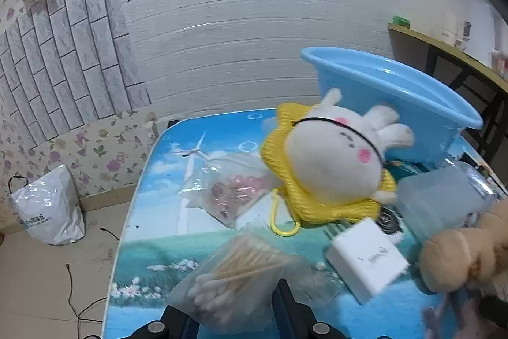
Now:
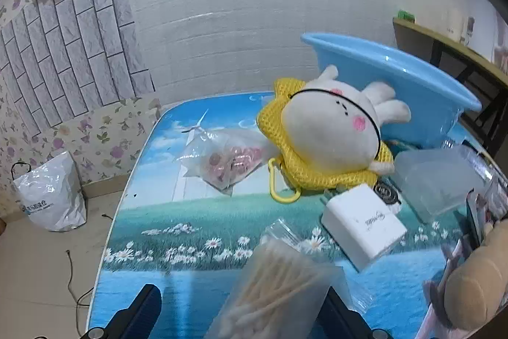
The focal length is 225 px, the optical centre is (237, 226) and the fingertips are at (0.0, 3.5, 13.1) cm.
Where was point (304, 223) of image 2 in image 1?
[307, 257]
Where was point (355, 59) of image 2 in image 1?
[357, 80]
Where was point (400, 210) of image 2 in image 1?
[402, 238]
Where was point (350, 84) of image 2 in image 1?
[353, 108]
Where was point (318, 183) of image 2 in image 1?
[321, 215]
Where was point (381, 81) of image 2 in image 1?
[384, 104]
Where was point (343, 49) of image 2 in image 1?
[345, 70]
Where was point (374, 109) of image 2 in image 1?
[378, 135]
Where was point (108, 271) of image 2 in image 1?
[115, 306]
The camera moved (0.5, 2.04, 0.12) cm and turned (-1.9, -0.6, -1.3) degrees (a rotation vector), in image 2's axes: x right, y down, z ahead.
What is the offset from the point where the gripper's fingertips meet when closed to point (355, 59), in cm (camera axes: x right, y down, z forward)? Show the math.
Same point in image 1: (357, 80)
Lens distortion: too large to triangulate
Estimated depth ≈ 13.6 cm
Right of the camera ≈ 10.4 cm
Down from the camera ≈ -14.7 cm
Offset = (right, down, depth) - fingertips = (10.4, -14.7, 13.6) - (0.0, 3.5, 13.1) = (10.4, -18.2, 0.5) cm
If I closed now, would that point be between the fingertips? no
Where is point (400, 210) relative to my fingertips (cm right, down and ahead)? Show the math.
Same point in image 1: (402, 238)
Lens distortion: too large to triangulate
Estimated depth ≈ 14.1 cm
Right of the camera ≈ 12.7 cm
Down from the camera ≈ -1.3 cm
Offset = (right, down, depth) - fingertips = (12.7, -1.3, 14.1) - (0.0, 3.5, 13.1) = (12.7, -4.8, 1.0) cm
If I closed now, would that point be between the fingertips? no
